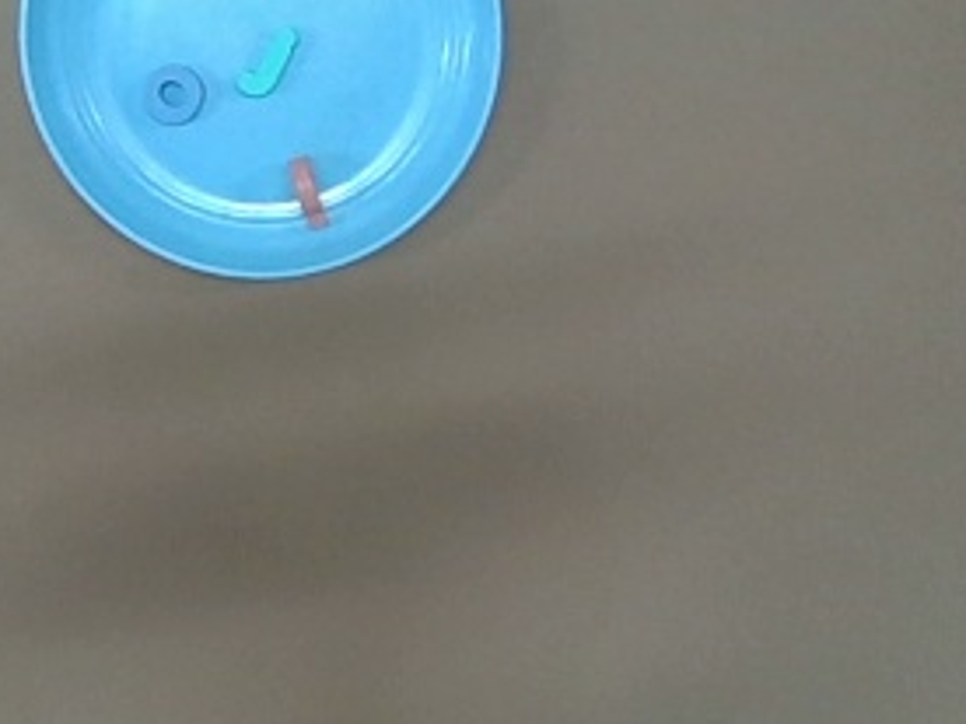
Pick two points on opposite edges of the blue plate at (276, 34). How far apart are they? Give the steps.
Real span ≈ 19.8 cm
Opposite edges: (22, 34), (502, 34)
Apparent span = 502 − 22 = 480 px
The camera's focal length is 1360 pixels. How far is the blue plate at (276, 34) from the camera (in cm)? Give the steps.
Depth = focal length × real span / apparent span = 1360 × 19.8 / 480 = 56.1 cm
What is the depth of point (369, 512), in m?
0.63
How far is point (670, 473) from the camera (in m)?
0.64
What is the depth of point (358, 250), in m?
0.58
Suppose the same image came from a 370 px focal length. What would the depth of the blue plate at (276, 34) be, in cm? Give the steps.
Depth = focal length × real span / apparent span = 370 × 19.8 / 480 = 15.3 cm
